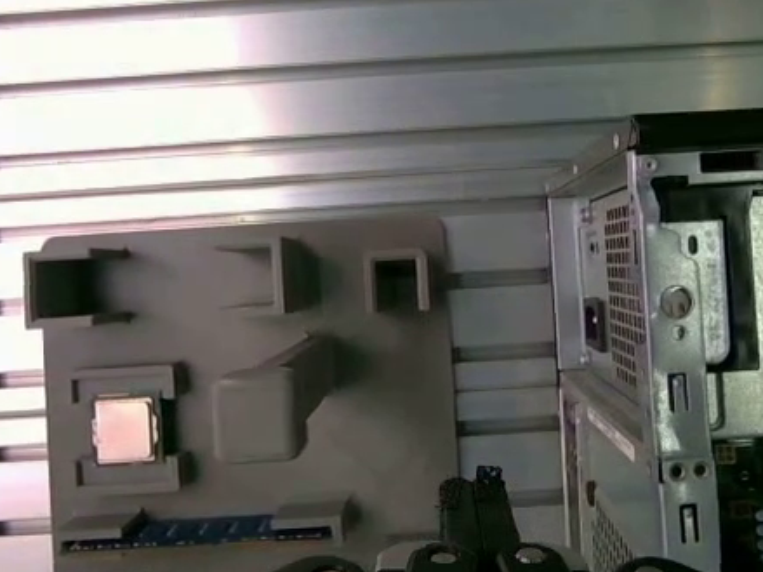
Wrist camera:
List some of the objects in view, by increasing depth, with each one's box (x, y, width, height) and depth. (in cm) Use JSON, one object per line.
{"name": "blue RAM stick", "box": [63, 515, 267, 38], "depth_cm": 35.0}
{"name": "CPU processor chip", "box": [92, 396, 68, 68], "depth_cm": 35.4}

